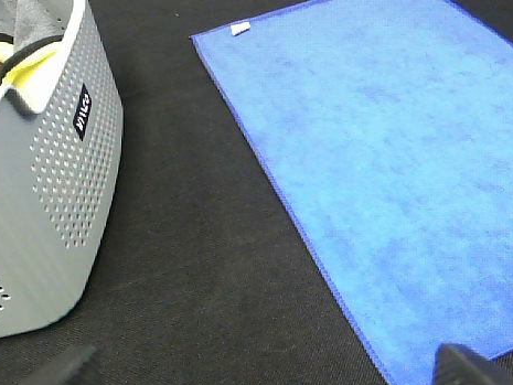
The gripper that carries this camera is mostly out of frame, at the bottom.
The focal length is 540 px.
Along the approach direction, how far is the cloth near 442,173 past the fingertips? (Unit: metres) 0.402 m.
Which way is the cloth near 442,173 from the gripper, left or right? Right.
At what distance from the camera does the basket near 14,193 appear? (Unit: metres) 0.363 m.
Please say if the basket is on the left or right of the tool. Left.
